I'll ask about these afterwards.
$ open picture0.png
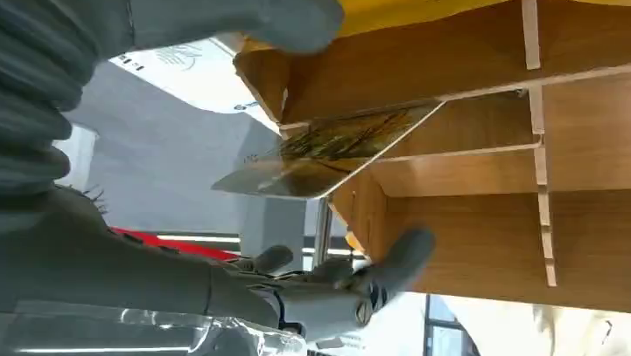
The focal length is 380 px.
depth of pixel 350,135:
0.14 m.
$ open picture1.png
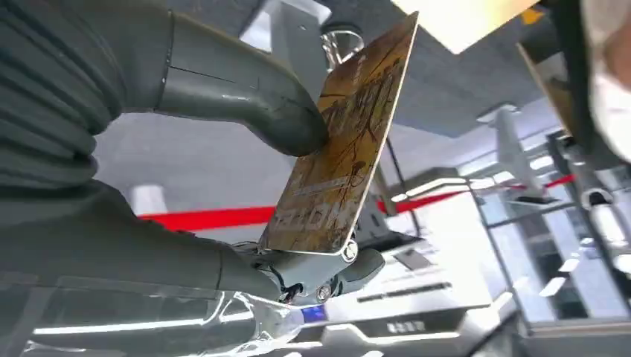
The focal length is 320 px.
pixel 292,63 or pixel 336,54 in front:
Pixel 292,63.
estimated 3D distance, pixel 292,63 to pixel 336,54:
0.51 m.
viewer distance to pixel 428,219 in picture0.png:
0.24 m.
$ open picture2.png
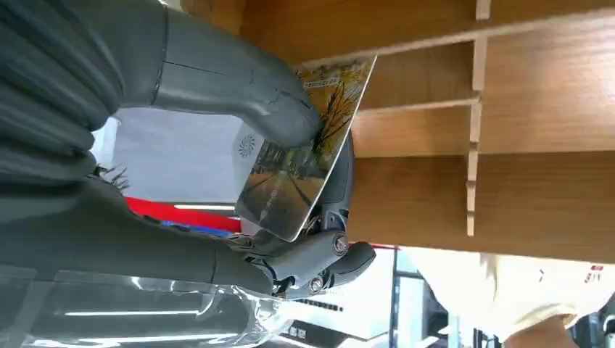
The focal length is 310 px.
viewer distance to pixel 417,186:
0.23 m.
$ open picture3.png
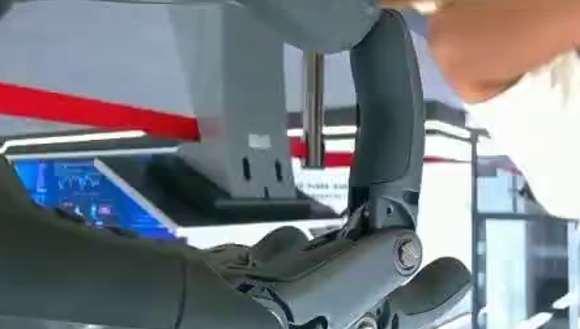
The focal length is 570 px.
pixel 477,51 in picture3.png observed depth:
0.59 m.
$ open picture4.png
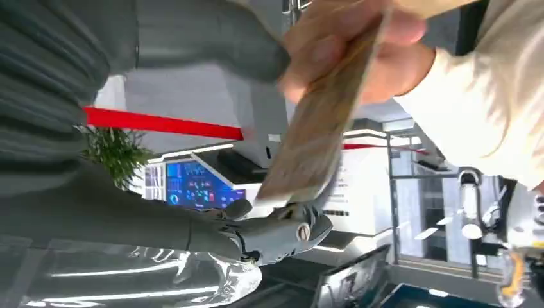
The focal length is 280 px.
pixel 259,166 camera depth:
1.06 m.
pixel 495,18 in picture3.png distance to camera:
0.57 m.
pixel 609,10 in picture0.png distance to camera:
0.11 m.
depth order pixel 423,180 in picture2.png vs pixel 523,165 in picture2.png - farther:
Pixel 423,180 in picture2.png.
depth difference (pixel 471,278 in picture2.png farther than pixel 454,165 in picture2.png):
0.41 m.
